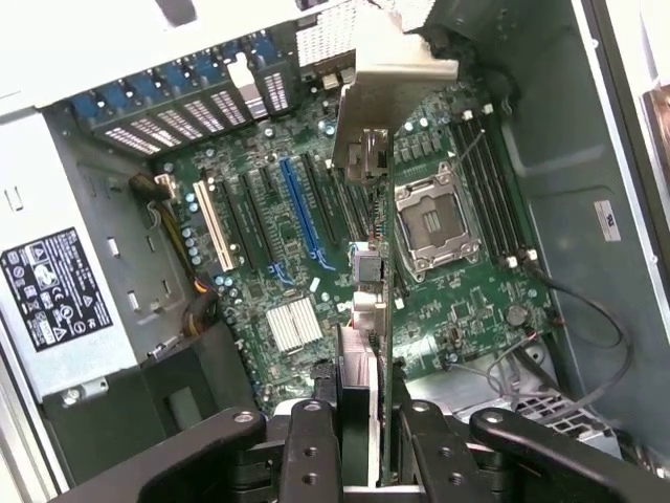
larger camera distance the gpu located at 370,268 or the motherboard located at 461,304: The motherboard.
